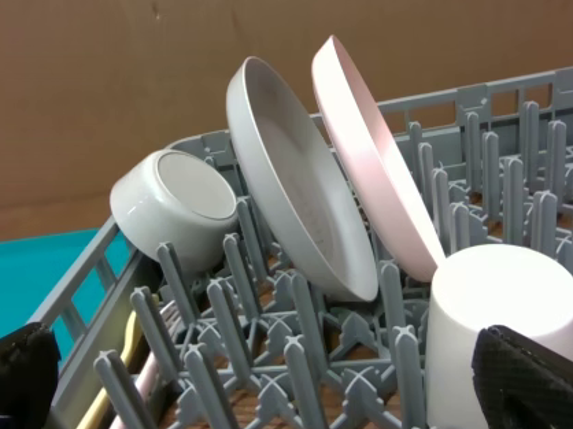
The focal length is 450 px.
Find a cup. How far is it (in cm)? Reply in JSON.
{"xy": [502, 287], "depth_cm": 18.6}
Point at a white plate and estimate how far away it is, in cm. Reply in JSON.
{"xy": [298, 185], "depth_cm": 33.2}
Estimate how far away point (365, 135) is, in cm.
23.5
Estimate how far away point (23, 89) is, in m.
0.66
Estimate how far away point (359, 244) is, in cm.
35.4
